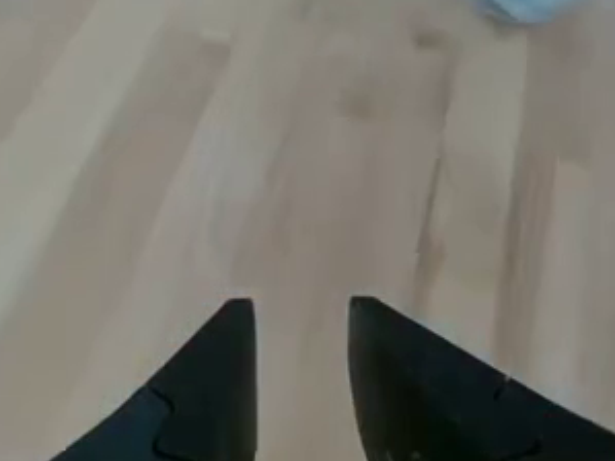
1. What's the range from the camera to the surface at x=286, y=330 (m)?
0.333 metres
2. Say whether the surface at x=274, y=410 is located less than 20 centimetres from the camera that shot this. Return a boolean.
False
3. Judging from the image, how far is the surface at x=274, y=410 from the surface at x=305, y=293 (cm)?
6.2 centimetres
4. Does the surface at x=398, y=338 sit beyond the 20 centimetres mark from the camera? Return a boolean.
False
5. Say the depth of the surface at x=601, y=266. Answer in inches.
15.7 inches
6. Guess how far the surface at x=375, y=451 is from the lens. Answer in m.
0.094 metres
